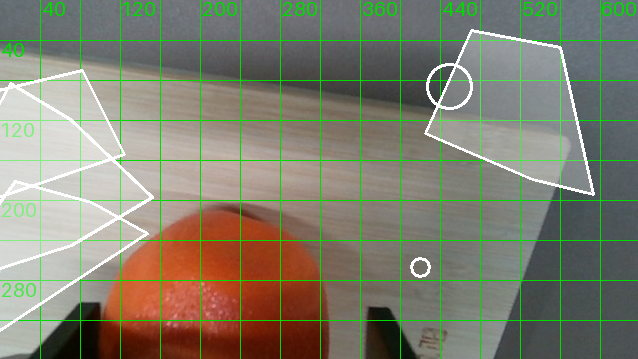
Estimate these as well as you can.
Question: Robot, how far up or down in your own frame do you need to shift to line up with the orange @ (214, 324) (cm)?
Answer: up: 2.1

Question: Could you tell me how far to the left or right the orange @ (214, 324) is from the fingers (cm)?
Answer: left: 0.3

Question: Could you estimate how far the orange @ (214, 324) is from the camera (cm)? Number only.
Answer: 12.4

